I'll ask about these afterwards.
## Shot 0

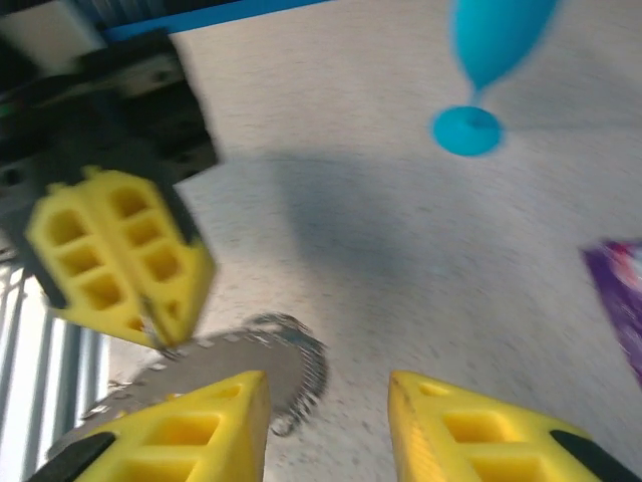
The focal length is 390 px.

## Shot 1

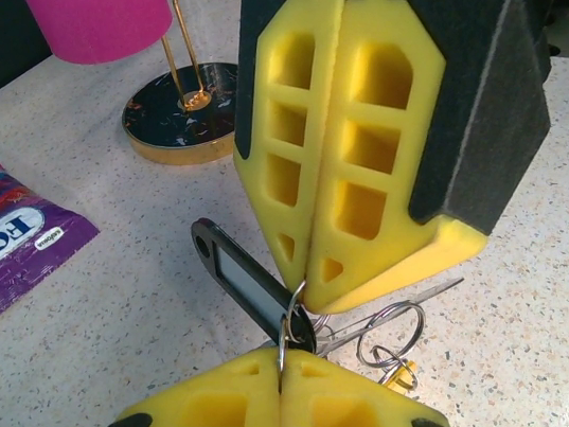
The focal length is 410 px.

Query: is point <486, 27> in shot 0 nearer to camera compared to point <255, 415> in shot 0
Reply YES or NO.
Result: NO
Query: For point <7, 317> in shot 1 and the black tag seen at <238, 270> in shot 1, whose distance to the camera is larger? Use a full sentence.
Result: Measured from the camera, the farther of point <7, 317> in shot 1 and the black tag seen at <238, 270> in shot 1 is point <7, 317> in shot 1.
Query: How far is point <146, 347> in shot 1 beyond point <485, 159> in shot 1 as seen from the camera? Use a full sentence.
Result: With point <485, 159> in shot 1 set to zero depth, point <146, 347> in shot 1 sits at 20.5 centimetres.
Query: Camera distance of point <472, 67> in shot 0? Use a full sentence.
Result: The image puts point <472, 67> in shot 0 at a depth of 32.7 centimetres.
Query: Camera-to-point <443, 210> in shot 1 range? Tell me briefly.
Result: Point <443, 210> in shot 1 is at a depth of 6.4 centimetres.
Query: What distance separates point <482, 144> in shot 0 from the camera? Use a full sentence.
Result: From where the picture was taken, point <482, 144> in shot 0 is about 40.2 centimetres away.
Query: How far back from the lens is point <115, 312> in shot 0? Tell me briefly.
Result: Point <115, 312> in shot 0 sits 12.8 centimetres from the camera.
